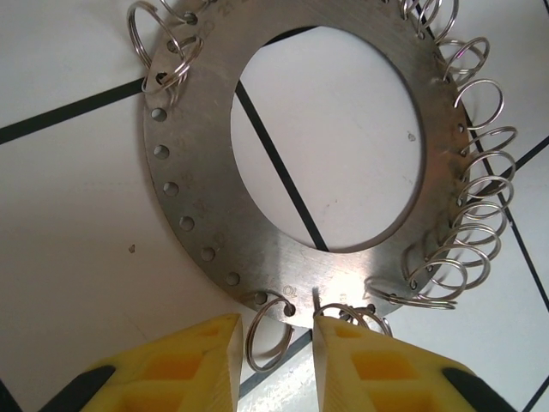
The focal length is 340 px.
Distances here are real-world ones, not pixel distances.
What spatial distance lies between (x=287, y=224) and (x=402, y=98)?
0.078 m

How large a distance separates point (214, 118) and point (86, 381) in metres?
0.081

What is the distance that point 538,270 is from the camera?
6.78 inches

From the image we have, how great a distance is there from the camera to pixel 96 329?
0.095 m

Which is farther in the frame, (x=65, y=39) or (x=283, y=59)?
(x=283, y=59)

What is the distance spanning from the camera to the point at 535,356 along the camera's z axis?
16.6 cm

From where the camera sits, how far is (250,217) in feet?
0.371

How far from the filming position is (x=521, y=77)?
0.586ft

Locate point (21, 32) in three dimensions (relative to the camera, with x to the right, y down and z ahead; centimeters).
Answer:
(-7.0, -4.9, 9.3)

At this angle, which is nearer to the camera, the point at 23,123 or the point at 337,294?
the point at 23,123

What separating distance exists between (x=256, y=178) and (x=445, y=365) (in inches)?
3.01

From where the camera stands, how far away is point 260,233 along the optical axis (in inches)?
4.49

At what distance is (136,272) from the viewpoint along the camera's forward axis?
0.328ft

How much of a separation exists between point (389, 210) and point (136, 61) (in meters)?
0.106

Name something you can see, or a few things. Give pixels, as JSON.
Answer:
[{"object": "keyring", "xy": [197, 171]}]

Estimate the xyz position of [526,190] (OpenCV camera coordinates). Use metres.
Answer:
(0.131, -0.009, 0.173)

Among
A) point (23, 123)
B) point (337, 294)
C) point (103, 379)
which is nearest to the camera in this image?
point (103, 379)

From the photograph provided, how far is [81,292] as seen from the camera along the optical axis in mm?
94
